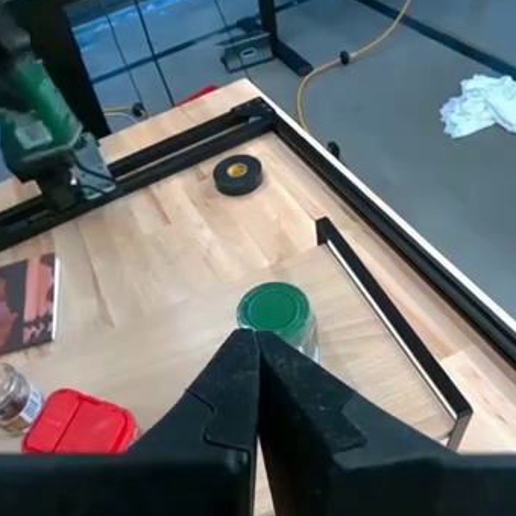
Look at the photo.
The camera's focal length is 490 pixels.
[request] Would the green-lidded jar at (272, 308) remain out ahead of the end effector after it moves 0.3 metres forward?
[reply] No
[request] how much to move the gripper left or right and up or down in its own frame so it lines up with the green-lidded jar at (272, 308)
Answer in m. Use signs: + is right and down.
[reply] [+0.027, +0.073]
